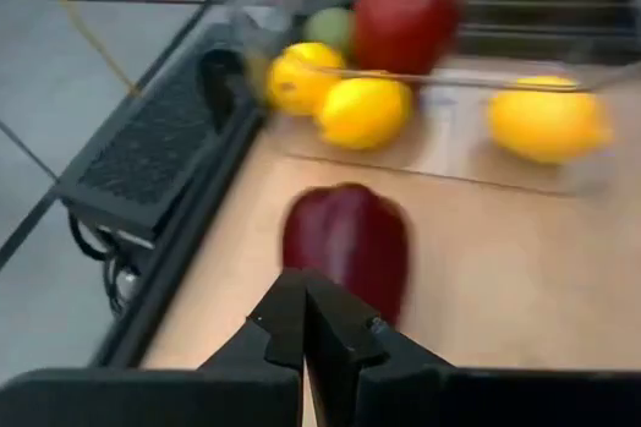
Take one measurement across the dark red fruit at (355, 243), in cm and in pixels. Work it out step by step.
True size ≈ 6.5 cm
Edges: (291, 210), (407, 270)
Apparent size = √((407 - 291)² + (270 - 210)²) = 131 px
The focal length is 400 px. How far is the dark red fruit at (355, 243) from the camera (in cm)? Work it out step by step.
Distance = focal length × true size / apparent size = 400 × 6.5 / 131 = 19.8 cm
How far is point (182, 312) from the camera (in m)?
0.243
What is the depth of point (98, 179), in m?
0.728
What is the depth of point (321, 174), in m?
0.294
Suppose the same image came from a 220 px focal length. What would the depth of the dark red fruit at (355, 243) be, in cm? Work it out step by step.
Distance = focal length × true size / apparent size = 220 × 6.5 / 131 = 10.9 cm
